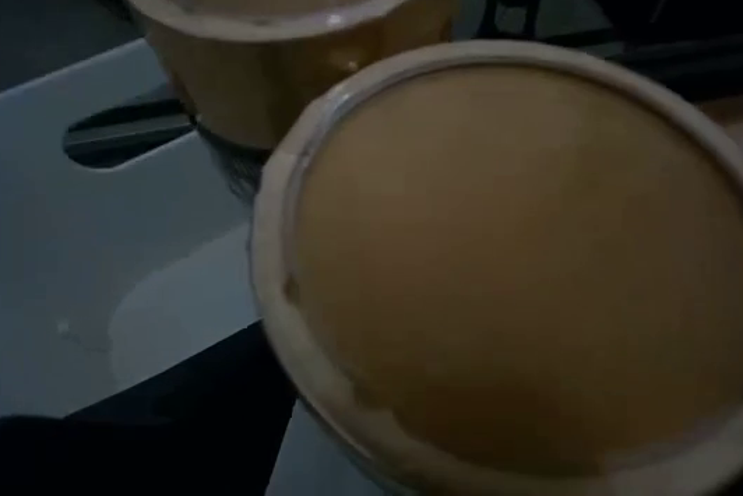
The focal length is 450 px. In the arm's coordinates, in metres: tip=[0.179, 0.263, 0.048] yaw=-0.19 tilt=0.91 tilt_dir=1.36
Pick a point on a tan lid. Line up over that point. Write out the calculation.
Tan lid: pixel (543, 259)
Going straight down, the gripper lands at: (448, 327)
Gap right in the image ≈ 0.011 m
Gap up in the image ≈ -0.007 m, ignoring height (the point only appears above the landing spot because of the viewpoint)
Image right, in the arm's axes = (cos(yaw), sin(yaw)) = (cos(-0.19), sin(-0.19)) = (0.982, -0.189)
Image up, in the arm's axes = (-sin(yaw), cos(yaw)) = (0.189, 0.982)
Move = gap right * image right + gap up * image up = 0.011 * (0.982, -0.189) + (-0.007) * (0.189, 0.982) = (0.009, -0.009) m
Target = tip + move = (0.179, 0.263) + (0.009, -0.009) = (0.188, 0.254) m
Distance to move = sqrt(0.009^2 + (-0.009)^2) = 0.013 m
Lined up before the move (within 0.02 m)? 0.013 < 0.02, so yes
